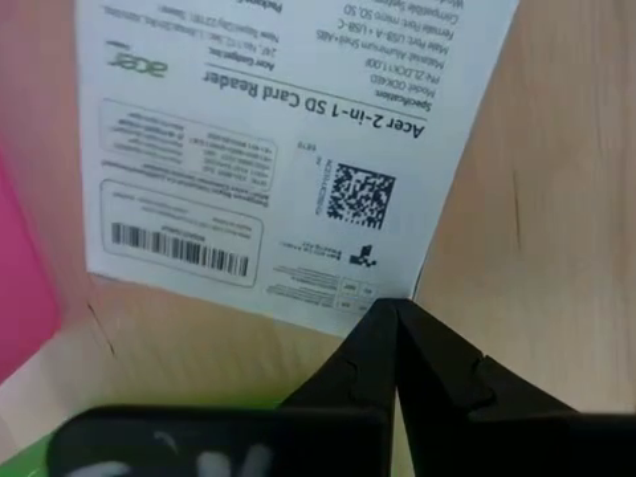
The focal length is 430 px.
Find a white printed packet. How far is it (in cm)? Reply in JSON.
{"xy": [278, 110], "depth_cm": 9.2}
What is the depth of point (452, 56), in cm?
8.4
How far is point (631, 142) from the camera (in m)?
0.092
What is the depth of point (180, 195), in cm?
10.4
